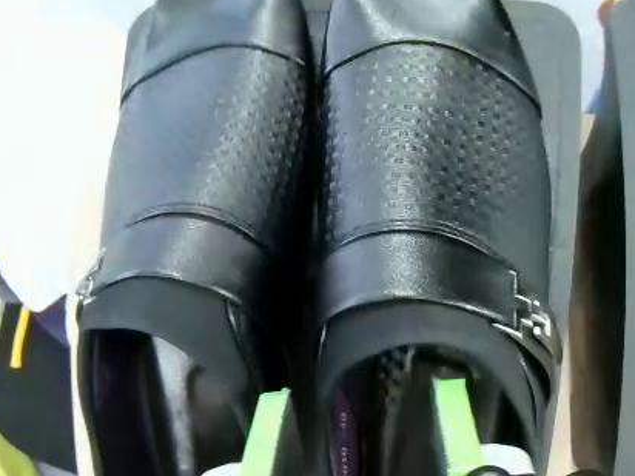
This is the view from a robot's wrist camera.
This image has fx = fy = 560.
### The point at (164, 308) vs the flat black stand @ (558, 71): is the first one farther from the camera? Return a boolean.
false

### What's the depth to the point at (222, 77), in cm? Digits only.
20.1

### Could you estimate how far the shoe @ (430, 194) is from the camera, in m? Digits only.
0.164

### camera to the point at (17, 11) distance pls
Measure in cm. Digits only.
157.0

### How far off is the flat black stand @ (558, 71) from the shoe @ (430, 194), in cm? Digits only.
11.1

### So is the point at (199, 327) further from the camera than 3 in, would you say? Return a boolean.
true

